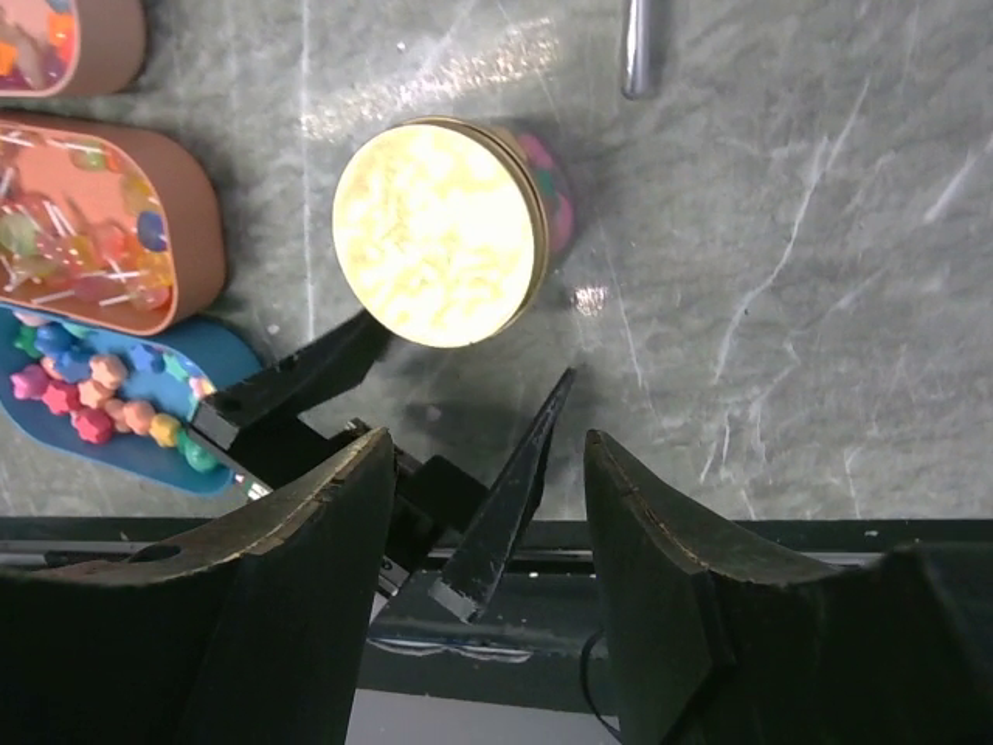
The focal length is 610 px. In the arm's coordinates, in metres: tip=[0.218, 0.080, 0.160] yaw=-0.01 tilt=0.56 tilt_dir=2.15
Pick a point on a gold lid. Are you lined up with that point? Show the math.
Gold lid: at (432, 232)
Where the gripper would land: (609, 281)
Gap right in the picture ~ -0.054 m
Gap up in the picture ~ 0.032 m
Picture right, in the arm's axes = (cos(yaw), sin(yaw)) = (cos(-0.01), sin(-0.01)) = (1.000, -0.010)
Picture up, in the arm's axes = (-sin(yaw), cos(yaw)) = (0.010, 1.000)
Move = gap right * picture right + gap up * picture up = -0.054 * (1.000, -0.010) + 0.032 * (0.010, 1.000) = (-0.054, 0.033) m
Goal = tip + move = (0.218, 0.080) + (-0.054, 0.033) = (0.164, 0.113) m
Length of the move = sqrt((-0.054)**2 + 0.033**2) = 0.063 m
Lined up (within 0.02 m)? 0.063 >= 0.02, so no
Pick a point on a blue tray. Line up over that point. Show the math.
Blue tray: at (214, 353)
Where the gripper would land: (609, 281)
Gap right in the picture ~ -0.208 m
Gap up in the picture ~ -0.050 m
Picture right, in the arm's axes = (cos(yaw), sin(yaw)) = (cos(-0.01), sin(-0.01)) = (1.000, -0.010)
Picture up, in the arm's axes = (-sin(yaw), cos(yaw)) = (0.010, 1.000)
Move = gap right * picture right + gap up * picture up = -0.208 * (1.000, -0.010) + (-0.050) * (0.010, 1.000) = (-0.208, -0.048) m
Goal = tip + move = (0.218, 0.080) + (-0.208, -0.048) = (0.010, 0.032) m
Length of the move = sqrt((-0.208)**2 + (-0.048)**2) = 0.213 m
Lined up before the move (within 0.02 m)? 0.213 >= 0.02, so no
